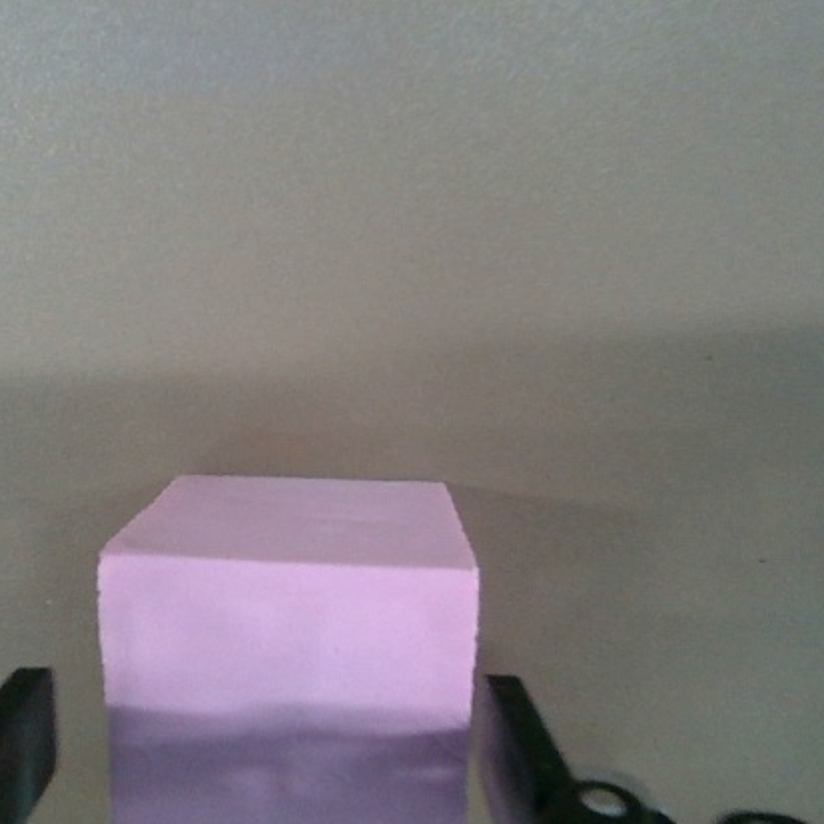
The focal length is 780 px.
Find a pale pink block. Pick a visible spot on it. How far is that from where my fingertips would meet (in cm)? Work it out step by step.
Where the fingertips would meet: at (268, 717), depth ≈ 16.4 cm
Pale pink block: at (286, 621), depth ≈ 12.0 cm
Ahead = object depth − fingertip depth = 12.0 − 16.4 = -4.4 cm
Right of the fingertips ≈ 0.6 cm
Down from the fingertips ≈ -3.2 cm
Straight-line distance = √(ahead² + right² + down²) = √((-4.4)² + 0.6² + (-3.2)²) = 5.5 cm
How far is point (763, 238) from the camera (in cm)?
16.1
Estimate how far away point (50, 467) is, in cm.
17.9
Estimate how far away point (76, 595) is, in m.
0.189
